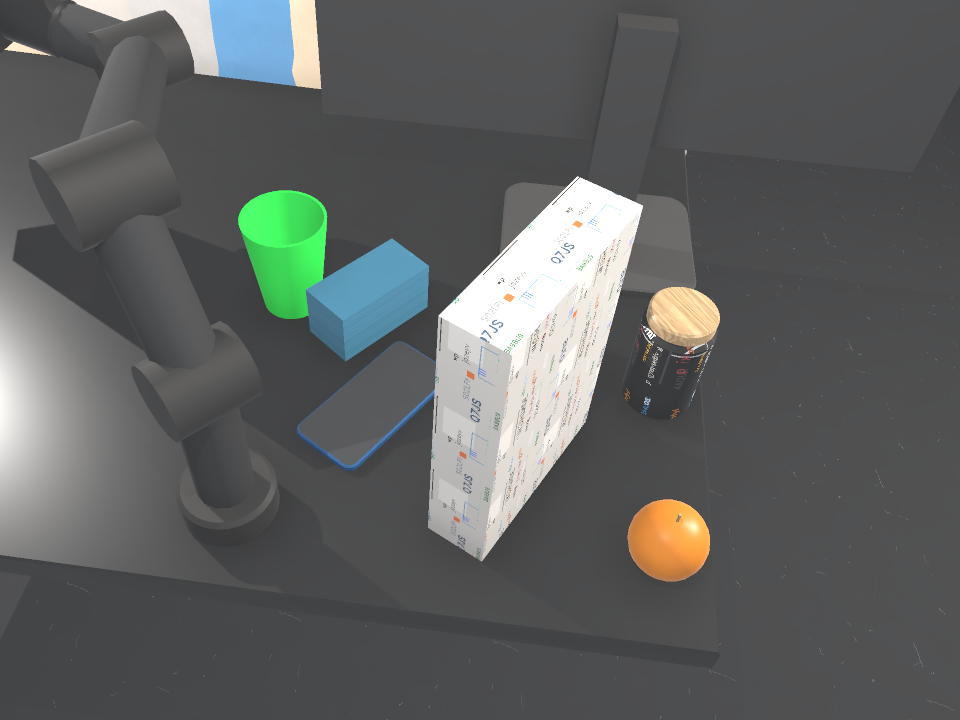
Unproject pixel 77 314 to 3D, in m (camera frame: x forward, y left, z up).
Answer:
(0.899, 0.409, 0.046)

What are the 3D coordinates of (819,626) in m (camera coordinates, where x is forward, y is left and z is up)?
(1.446, -0.554, -0.435)

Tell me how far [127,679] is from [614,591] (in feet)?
2.955

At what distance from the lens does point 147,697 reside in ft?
4.261

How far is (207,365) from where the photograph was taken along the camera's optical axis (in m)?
0.614

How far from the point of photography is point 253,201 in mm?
864

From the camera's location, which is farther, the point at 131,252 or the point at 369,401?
the point at 369,401

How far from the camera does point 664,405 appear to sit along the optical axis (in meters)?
0.839

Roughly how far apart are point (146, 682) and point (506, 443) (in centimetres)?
94.7

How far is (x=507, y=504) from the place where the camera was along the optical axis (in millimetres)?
731

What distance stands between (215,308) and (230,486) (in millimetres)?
272

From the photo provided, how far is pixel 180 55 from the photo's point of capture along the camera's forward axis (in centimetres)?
77.9

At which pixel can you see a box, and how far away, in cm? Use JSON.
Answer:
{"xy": [524, 361], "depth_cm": 57.7}

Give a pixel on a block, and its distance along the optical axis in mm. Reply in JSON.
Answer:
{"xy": [367, 298], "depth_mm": 859}

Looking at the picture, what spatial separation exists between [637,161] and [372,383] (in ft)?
1.151

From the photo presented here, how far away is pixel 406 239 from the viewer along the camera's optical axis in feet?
3.304

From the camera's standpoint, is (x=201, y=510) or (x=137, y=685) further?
(x=137, y=685)

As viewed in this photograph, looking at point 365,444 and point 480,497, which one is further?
point 365,444

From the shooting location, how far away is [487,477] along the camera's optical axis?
0.657 metres
